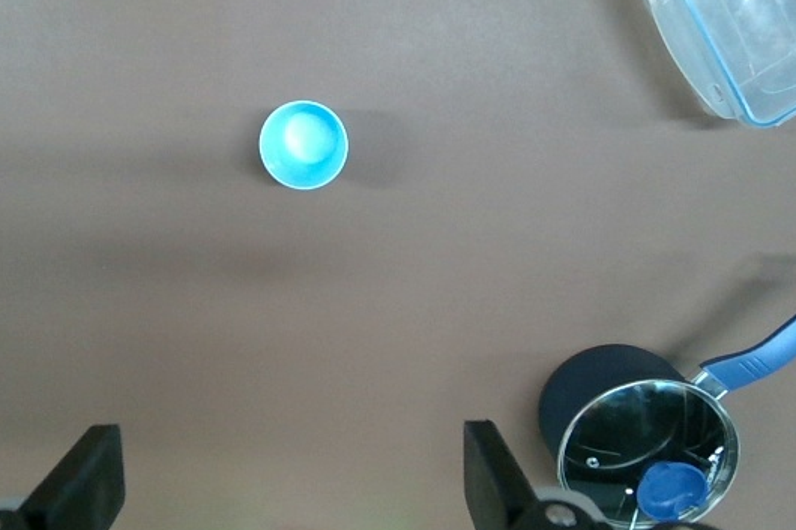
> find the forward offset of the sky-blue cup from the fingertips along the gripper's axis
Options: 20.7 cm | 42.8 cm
42.8 cm
